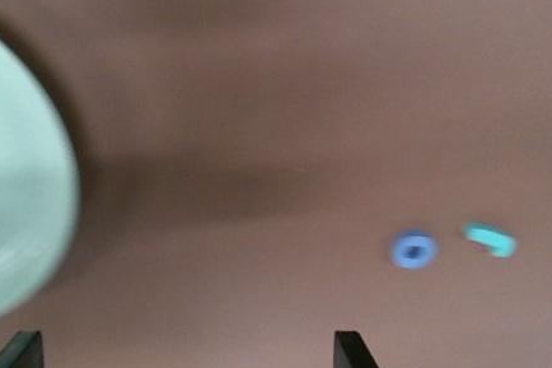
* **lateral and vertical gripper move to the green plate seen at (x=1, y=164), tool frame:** 10.5 centimeters to the left; 4.9 centimeters up
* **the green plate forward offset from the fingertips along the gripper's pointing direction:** 9.8 centimeters
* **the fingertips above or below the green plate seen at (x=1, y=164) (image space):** below
